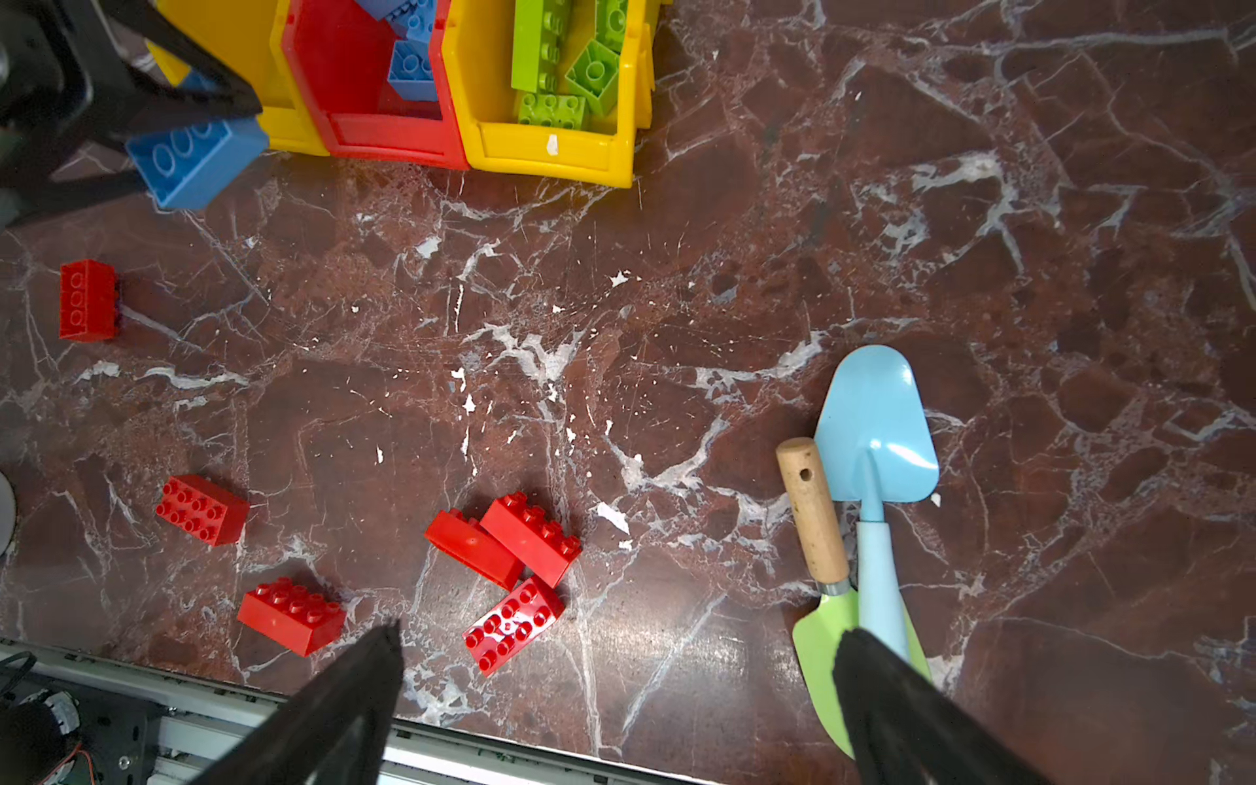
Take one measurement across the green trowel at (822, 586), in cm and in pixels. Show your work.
True size ≈ 16.9 cm
Opposite edges: (809, 438), (836, 744)
Apparent size = √((836 - 809)² + (744 - 438)²) = 307 px
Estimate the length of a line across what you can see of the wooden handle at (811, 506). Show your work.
True size ≈ 8.4 cm
Opposite edges: (793, 438), (833, 583)
Apparent size = √((833 - 793)² + (583 - 438)²) = 150 px
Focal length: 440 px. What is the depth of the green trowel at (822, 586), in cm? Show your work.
Depth = focal length · true size / apparent size = 440 · 16.9 / 307 = 24.2 cm
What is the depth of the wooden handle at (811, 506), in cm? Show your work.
Depth = focal length · true size / apparent size = 440 · 8.4 / 150 = 24.6 cm
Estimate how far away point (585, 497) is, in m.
0.313
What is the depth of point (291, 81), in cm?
30.7
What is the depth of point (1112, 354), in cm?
25.9
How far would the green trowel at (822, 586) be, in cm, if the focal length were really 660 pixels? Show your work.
Depth = focal length · true size / apparent size = 660 · 16.9 / 307 = 36.3 cm
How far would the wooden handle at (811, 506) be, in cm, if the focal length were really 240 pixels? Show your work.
Depth = focal length · true size / apparent size = 240 · 8.4 / 150 = 13.4 cm
